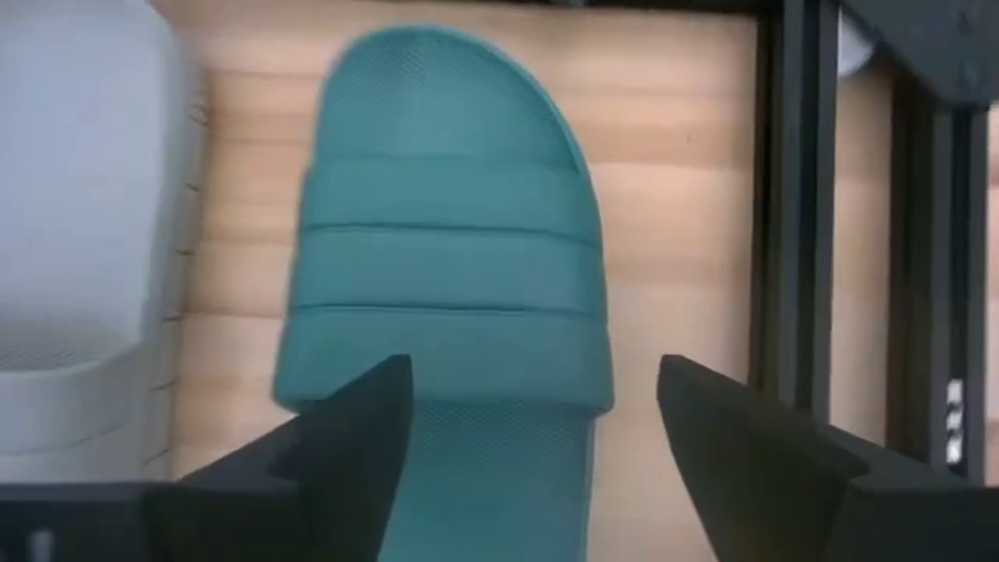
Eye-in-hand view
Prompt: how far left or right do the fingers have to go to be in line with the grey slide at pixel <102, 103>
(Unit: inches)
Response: 5.9 inches left

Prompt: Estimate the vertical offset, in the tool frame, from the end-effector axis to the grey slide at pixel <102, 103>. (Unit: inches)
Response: 2.1 inches up

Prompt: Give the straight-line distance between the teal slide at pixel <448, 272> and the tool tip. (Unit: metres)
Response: 0.045 metres

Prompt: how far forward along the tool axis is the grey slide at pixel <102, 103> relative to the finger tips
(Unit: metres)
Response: 0.090 metres

